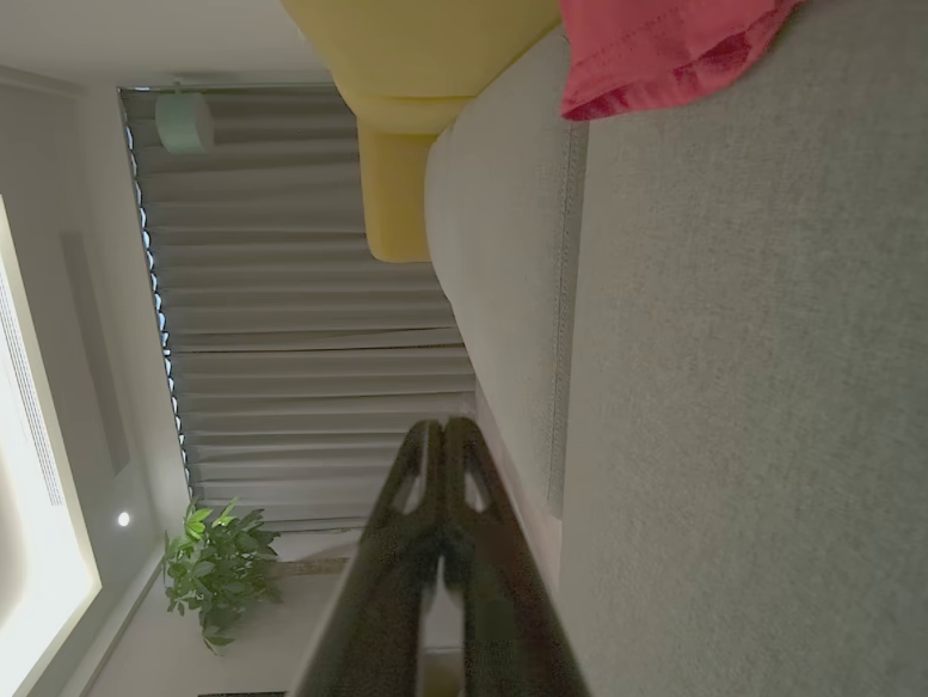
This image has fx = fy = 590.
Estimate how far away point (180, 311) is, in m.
3.754
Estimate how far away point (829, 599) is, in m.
0.153
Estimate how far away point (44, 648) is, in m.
2.946
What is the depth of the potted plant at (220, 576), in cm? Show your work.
True size ≈ 56.9 cm
Edges: (168, 578), (268, 575)
Size in the image = √((268 - 168)² + (578 - 575)²) = 100 px
Depth = focal length · true size / size in the image = 590 · 56.9 / 100 = 335.7 cm
